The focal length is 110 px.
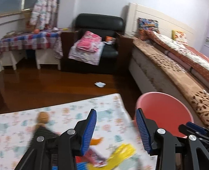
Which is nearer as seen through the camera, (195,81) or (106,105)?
(106,105)

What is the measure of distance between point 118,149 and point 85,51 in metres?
1.151

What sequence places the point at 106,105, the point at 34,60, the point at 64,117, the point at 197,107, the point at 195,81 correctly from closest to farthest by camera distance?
the point at 64,117
the point at 106,105
the point at 197,107
the point at 195,81
the point at 34,60

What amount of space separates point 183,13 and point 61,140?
2.666 meters

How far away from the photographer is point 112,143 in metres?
0.250

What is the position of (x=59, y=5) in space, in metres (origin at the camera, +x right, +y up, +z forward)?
(-0.799, 1.313, 1.350)

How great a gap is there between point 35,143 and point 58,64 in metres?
1.551

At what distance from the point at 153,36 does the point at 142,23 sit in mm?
459

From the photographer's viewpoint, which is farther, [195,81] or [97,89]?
[97,89]

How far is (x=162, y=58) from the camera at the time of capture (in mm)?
876

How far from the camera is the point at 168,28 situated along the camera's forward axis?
160.8 centimetres

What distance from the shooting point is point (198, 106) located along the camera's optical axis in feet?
1.266

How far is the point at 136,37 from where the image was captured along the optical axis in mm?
1698

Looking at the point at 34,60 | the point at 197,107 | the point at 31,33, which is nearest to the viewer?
the point at 197,107

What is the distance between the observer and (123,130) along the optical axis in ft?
0.939

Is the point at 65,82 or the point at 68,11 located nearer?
the point at 65,82

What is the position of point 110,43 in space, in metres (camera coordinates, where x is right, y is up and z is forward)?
(0.082, 0.587, 1.440)

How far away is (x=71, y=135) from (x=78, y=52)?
1.245 metres

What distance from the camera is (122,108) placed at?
0.347 meters

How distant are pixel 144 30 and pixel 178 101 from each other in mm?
1449

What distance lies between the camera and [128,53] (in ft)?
4.268

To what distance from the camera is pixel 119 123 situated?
0.303 metres

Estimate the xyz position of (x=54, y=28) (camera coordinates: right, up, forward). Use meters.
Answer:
(-0.724, 0.781, 1.271)
